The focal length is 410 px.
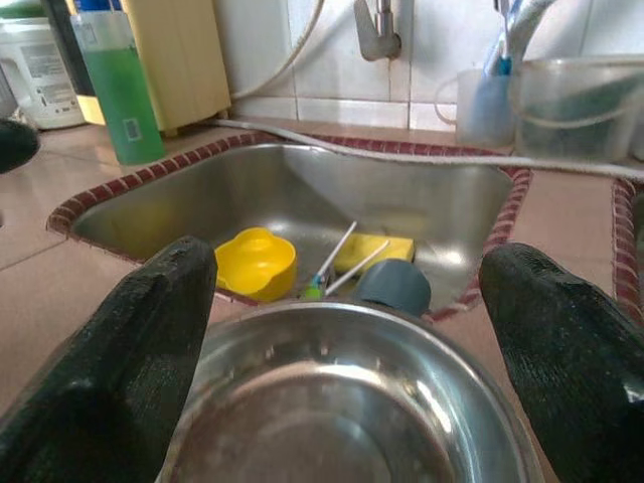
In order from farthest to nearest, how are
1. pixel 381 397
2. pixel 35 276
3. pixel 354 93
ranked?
pixel 354 93 → pixel 35 276 → pixel 381 397

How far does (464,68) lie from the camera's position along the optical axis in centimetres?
50.0

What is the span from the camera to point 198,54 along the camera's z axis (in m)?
0.607

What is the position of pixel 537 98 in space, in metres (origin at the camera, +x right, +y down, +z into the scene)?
(0.203, -0.130, 0.378)

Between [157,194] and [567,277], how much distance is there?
497 millimetres

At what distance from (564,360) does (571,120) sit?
36.9cm

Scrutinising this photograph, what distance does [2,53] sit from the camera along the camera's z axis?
687 millimetres

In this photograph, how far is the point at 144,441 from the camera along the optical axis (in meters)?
0.064

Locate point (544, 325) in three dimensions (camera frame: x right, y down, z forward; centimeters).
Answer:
(4.1, 1.6, 7.4)

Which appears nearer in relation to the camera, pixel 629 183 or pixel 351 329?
pixel 351 329

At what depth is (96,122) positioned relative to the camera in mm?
671

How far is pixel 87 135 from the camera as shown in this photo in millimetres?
694

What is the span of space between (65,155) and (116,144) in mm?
137

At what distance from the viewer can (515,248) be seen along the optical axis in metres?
0.094

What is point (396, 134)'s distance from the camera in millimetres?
550

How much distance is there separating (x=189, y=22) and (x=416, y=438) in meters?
0.619

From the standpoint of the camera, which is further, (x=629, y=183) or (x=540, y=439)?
(x=629, y=183)

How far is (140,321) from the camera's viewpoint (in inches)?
2.53

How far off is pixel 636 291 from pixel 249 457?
0.229 metres

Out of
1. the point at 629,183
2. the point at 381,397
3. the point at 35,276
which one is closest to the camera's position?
the point at 381,397

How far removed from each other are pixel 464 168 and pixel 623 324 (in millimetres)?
412

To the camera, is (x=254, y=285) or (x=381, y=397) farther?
(x=254, y=285)

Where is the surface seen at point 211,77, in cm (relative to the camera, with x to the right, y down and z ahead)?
(-17.3, -25.0, 63.6)
